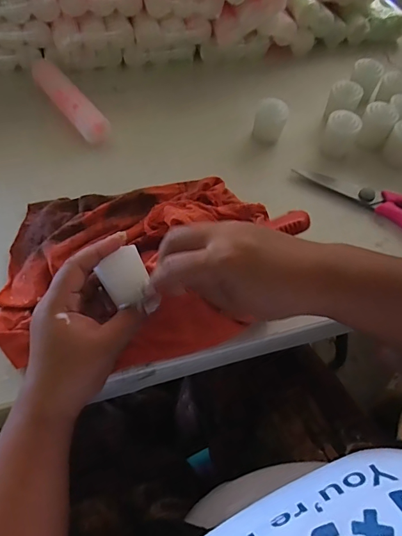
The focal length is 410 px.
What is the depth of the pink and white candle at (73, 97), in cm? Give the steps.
Endpoints: (36, 60), (105, 140)
Actual size: about 12.9 cm
Size in pixels = sqrt((105 - 36)^2 + (140 - 60)^2) = 106 px
Distance from the camera = focal length * actual size / size in pixels = 410 * 12.9 / 106 = 49.9 cm
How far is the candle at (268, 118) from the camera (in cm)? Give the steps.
Endpoints: (278, 98), (260, 143)
Actual size: about 5.8 cm
Size in pixels = sqrt((278 - 260)^2 + (143 - 98)^2) = 48 px
Distance from the camera = focal length * actual size / size in pixels = 410 * 5.8 / 48 = 49.5 cm
